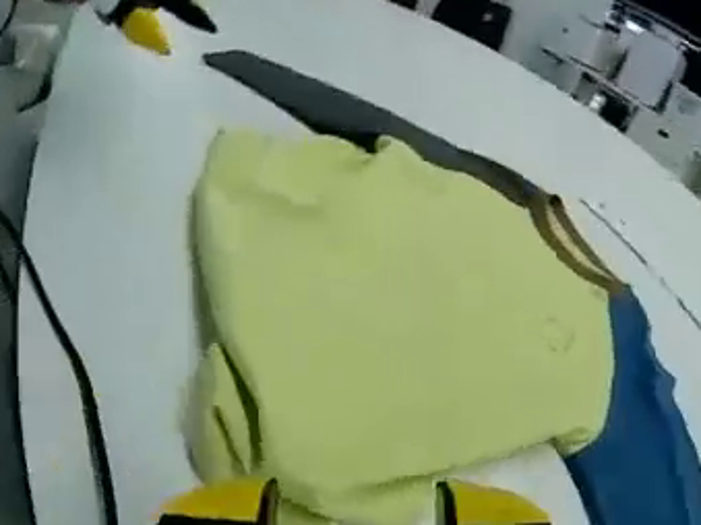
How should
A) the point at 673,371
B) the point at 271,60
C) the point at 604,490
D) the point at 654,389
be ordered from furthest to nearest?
the point at 271,60 > the point at 673,371 > the point at 654,389 > the point at 604,490

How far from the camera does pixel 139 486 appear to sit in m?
0.14

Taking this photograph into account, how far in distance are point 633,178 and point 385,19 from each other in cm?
80.9

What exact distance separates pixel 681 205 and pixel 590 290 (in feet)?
1.84

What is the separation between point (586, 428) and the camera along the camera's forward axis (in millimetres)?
209

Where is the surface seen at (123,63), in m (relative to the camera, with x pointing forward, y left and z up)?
(0.458, 0.287, 0.255)

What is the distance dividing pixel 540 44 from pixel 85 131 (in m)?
2.85

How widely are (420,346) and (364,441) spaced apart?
0.247 feet

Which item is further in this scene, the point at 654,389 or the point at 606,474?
the point at 654,389

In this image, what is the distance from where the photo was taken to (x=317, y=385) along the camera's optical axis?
7.19 inches

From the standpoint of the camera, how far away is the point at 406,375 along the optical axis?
0.21 meters

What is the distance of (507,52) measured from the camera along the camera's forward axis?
2.41 m

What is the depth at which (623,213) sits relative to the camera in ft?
1.63

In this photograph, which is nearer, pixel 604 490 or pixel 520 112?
pixel 604 490

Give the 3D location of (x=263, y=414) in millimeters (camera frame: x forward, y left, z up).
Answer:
(160, 34, -59)

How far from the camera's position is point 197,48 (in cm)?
54.2

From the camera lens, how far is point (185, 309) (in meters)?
0.22

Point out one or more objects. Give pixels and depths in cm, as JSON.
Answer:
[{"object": "shirt", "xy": [377, 317], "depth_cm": 23.5}]
